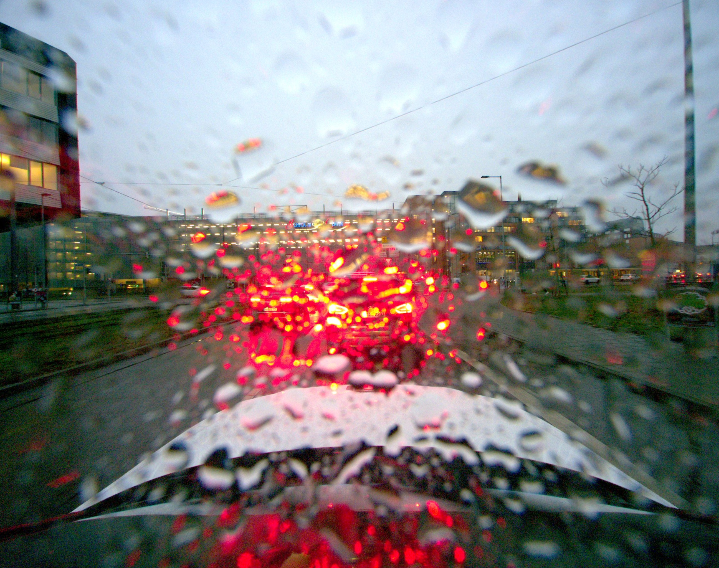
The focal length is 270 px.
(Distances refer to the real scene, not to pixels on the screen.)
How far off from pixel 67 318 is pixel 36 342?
26.9ft

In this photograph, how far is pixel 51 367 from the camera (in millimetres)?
4706

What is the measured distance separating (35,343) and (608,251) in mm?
46203

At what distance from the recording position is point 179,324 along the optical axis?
32.3 ft

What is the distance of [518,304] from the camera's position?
13.3 metres

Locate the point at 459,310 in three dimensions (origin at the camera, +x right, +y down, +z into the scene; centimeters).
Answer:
(437, 126, 1232)

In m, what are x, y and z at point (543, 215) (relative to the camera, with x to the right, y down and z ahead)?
(10.45, -3.89, 15.74)

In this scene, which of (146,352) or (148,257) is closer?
(146,352)

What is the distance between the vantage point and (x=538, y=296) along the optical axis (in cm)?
1729

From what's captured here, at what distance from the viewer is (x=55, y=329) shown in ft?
30.5

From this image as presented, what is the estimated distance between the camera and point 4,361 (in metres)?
5.19

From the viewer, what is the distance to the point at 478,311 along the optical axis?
11661 mm

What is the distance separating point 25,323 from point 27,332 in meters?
4.19

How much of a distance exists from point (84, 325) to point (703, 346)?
18019mm

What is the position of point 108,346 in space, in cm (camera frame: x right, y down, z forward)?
(-600, 149, 631)

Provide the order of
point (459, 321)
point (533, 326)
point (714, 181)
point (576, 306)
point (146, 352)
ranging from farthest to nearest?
point (576, 306) → point (459, 321) → point (533, 326) → point (146, 352) → point (714, 181)

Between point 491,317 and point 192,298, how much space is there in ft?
112

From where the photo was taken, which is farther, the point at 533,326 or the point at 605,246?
the point at 605,246

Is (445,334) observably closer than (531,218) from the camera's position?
Yes

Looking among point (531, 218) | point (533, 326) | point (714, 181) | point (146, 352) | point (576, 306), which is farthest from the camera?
point (531, 218)

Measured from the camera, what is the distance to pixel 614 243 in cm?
3209

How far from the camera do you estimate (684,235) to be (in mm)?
5425

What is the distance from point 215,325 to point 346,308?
645 cm
